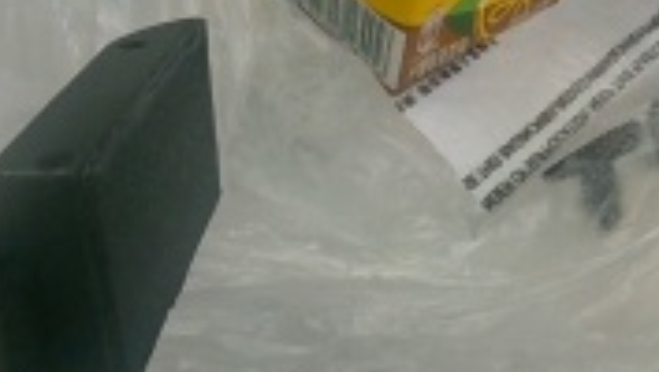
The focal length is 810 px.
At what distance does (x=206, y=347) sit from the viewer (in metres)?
0.119

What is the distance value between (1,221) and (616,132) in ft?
0.316

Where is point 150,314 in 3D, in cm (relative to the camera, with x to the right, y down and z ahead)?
(-1.7, 1.2, 8.3)

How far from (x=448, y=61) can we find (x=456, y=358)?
0.331ft

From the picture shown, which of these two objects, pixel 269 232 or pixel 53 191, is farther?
pixel 269 232

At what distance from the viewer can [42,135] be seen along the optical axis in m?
0.076

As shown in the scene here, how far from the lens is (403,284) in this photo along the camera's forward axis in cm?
12.1

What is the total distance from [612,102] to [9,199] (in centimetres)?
16.6

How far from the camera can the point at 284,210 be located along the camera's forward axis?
145mm

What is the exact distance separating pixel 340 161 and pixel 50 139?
80 millimetres

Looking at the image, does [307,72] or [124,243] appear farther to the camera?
[307,72]

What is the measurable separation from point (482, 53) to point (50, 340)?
0.510 feet

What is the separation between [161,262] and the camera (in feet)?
0.282

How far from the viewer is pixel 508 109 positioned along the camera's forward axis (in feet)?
0.652

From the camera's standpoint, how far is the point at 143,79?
0.281ft

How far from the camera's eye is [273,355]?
120 mm

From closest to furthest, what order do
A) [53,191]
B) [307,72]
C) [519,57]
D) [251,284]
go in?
[53,191] → [251,284] → [307,72] → [519,57]

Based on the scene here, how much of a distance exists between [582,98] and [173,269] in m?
0.143

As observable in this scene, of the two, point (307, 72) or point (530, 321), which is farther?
point (307, 72)

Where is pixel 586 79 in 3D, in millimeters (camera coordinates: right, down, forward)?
(68, -28, 206)

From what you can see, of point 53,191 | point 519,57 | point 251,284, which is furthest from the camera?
point 519,57

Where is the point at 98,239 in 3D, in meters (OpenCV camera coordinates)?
(-0.020, 0.004, 0.073)

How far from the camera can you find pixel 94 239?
72 millimetres
